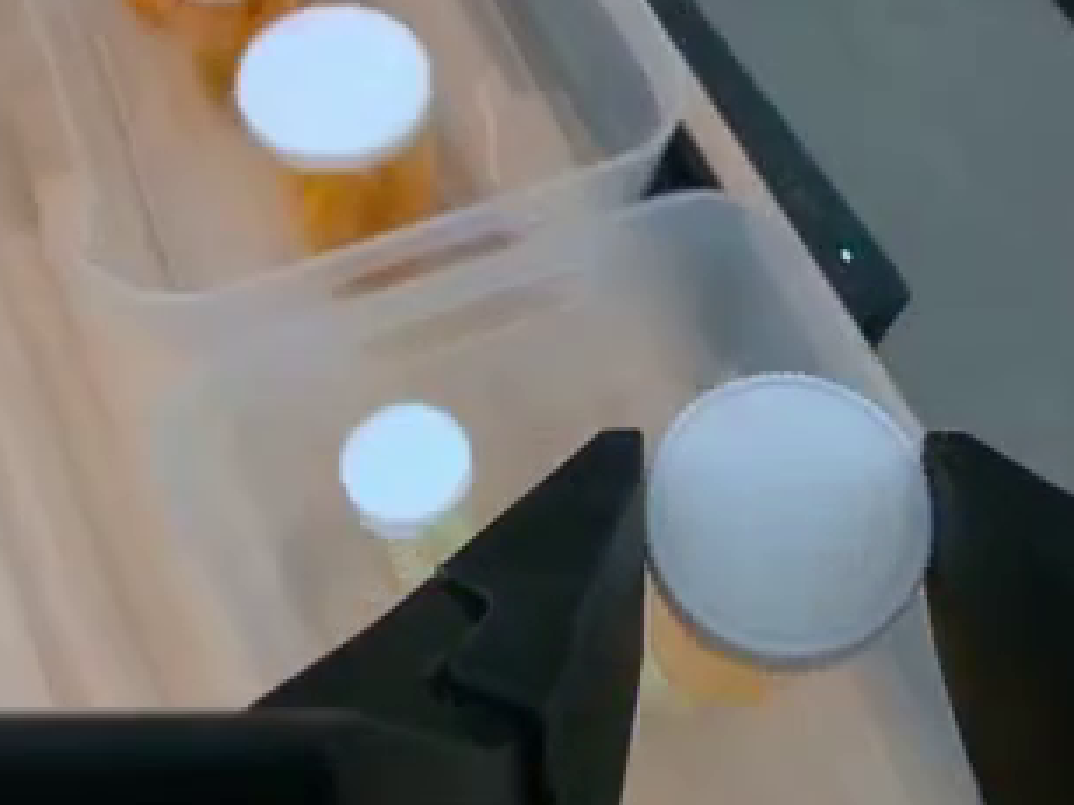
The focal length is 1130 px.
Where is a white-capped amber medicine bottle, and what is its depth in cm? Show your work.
Location: (334, 68)
Endpoints: (267, 148), (431, 88)
Apparent span = sqrt((431 - 267)^2 + (148 - 88)^2) = 175 px
True span: about 4.2 cm
Depth = focal length * true span / apparent span = 1130 * 4.2 / 175 = 27.1 cm
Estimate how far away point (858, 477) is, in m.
0.101
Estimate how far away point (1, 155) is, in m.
0.332
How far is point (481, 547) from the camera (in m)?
0.077
